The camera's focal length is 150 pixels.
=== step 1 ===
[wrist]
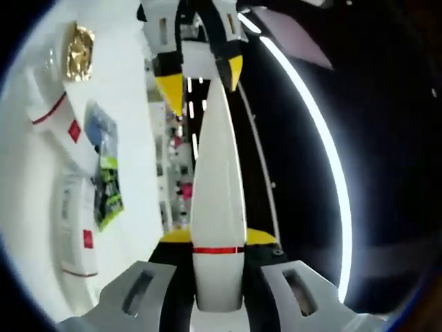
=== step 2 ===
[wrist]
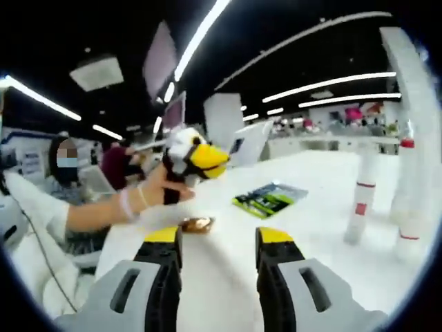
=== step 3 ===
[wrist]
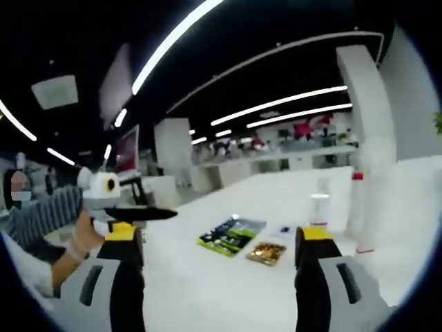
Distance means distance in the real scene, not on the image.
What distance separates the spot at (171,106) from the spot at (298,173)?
Approximately 4.14 metres.
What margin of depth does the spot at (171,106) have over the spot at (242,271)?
Approximately 3.80 metres.
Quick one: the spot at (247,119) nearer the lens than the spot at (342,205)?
No.
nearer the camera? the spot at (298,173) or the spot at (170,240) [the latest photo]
The spot at (170,240).
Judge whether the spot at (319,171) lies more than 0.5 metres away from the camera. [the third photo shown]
Yes.
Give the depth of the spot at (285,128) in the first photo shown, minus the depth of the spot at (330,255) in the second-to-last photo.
2.42 metres.
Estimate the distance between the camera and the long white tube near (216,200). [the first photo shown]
Approximately 0.07 metres.
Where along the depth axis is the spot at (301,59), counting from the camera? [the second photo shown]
Approximately 2.50 metres.
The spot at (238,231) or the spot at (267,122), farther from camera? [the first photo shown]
The spot at (267,122).
